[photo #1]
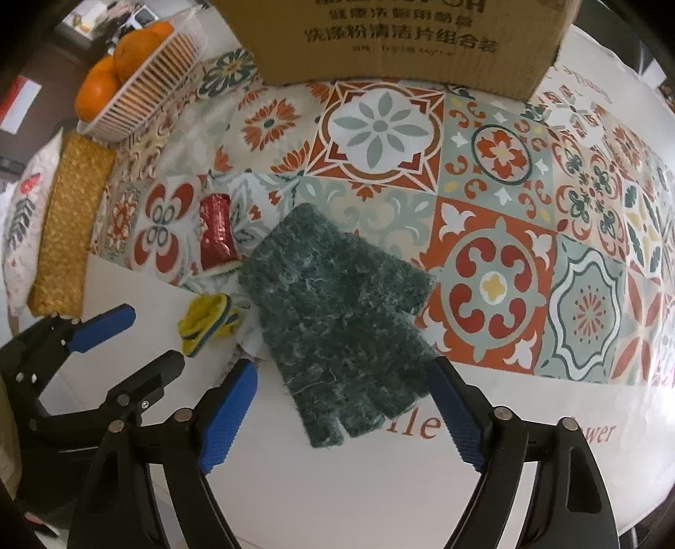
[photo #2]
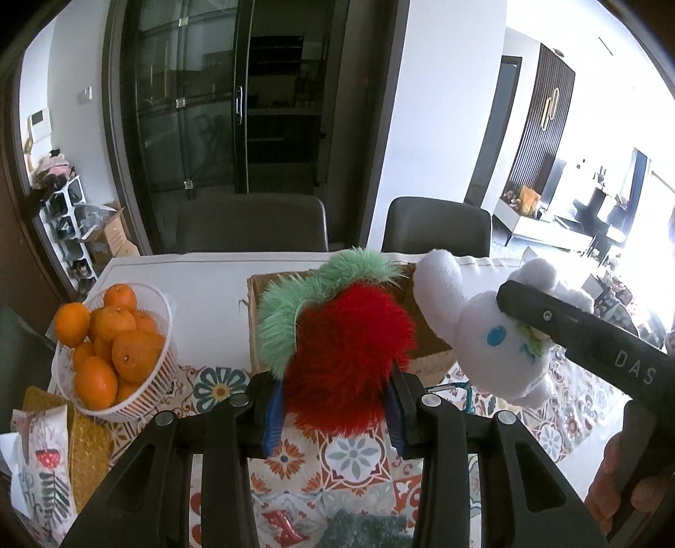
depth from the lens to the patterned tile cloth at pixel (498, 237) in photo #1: 143 millimetres.
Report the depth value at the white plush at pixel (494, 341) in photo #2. 120 millimetres.
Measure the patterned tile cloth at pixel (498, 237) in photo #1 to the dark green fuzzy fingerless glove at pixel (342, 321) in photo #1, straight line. Straight line: 113 millimetres.
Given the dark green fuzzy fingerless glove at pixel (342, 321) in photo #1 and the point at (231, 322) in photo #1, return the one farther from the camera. It's the point at (231, 322) in photo #1.
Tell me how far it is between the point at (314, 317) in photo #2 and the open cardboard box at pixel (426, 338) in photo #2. It's about 293 millimetres.
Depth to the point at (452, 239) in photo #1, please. It's 149 millimetres away.
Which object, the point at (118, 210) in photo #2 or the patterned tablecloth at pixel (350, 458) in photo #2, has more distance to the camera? It would be the point at (118, 210) in photo #2.
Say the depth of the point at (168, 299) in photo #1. 190 millimetres.
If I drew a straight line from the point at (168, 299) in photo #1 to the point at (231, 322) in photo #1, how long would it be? They're about 85 millimetres apart.
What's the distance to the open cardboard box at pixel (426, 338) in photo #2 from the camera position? The camera is 349 millimetres from the open cardboard box at pixel (426, 338) in photo #2.
